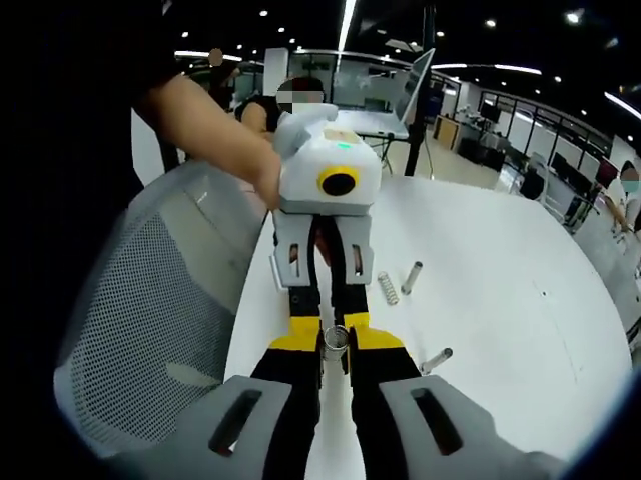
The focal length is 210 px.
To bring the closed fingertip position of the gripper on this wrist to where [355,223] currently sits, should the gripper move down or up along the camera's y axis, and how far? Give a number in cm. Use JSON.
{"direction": "up", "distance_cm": 7.2}

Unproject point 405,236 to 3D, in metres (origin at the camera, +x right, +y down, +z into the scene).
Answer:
(0.148, 0.002, 0.396)

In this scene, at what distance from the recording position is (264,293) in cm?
27.8

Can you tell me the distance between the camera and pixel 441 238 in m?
0.399

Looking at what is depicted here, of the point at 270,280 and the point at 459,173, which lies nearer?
the point at 270,280

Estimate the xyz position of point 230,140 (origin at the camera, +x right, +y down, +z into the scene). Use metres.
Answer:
(-0.110, -0.106, 0.202)

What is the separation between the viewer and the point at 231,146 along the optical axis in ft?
0.668

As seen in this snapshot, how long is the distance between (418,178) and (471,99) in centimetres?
624.1

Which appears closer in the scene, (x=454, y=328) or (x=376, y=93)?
(x=454, y=328)

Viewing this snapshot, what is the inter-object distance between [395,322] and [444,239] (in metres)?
0.237

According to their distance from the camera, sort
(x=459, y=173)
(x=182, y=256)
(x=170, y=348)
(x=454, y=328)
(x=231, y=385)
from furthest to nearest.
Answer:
1. (x=459, y=173)
2. (x=454, y=328)
3. (x=182, y=256)
4. (x=170, y=348)
5. (x=231, y=385)

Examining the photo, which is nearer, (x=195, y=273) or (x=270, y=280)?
(x=195, y=273)

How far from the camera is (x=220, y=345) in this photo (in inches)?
8.76

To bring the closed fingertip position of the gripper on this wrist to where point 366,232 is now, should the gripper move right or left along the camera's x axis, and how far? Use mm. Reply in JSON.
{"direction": "right", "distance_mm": 27}

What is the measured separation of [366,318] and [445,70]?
22.016 feet

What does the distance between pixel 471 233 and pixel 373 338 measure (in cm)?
45.8

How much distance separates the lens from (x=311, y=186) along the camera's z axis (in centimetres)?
13.8

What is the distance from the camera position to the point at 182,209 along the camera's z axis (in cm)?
23.0

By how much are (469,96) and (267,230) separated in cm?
672.2

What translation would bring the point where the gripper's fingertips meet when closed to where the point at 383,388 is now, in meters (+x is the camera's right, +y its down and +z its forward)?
(0.014, -0.012, -0.071)

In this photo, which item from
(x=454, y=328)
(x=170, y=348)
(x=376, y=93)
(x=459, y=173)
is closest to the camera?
(x=170, y=348)

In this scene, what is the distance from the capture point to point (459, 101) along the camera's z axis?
423.8 centimetres

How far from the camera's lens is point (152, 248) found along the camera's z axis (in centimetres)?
17.6

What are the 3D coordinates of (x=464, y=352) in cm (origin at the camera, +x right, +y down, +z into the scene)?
(17.9, 15.6, 20.7)

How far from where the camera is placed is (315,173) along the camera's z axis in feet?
0.425

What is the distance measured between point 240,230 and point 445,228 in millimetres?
421

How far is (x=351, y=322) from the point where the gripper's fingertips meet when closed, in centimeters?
2.5
